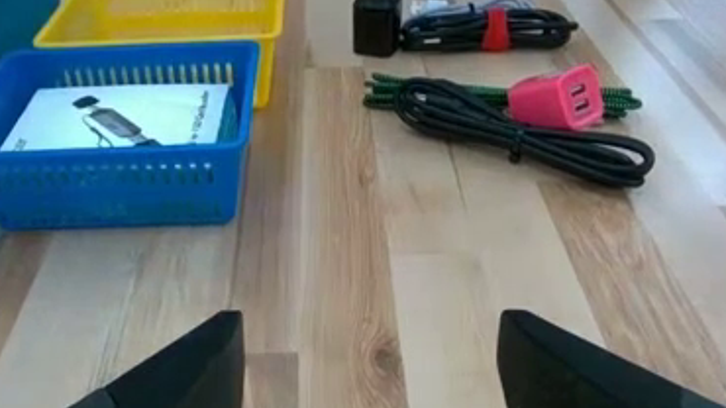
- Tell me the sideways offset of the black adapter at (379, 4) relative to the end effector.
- right 31 millimetres
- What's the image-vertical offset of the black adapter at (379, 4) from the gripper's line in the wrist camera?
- up 52 millimetres
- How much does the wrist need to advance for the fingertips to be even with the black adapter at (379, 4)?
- about 395 millimetres
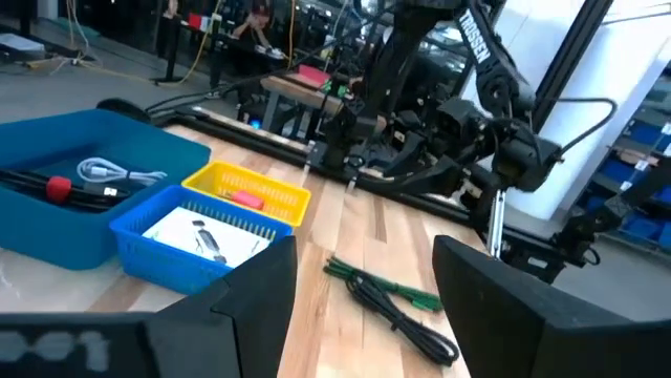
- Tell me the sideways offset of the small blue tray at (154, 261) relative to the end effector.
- left 181 millimetres
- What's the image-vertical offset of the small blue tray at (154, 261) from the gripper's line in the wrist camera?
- down 113 millimetres
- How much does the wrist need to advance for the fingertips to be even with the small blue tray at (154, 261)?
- about 176 millimetres
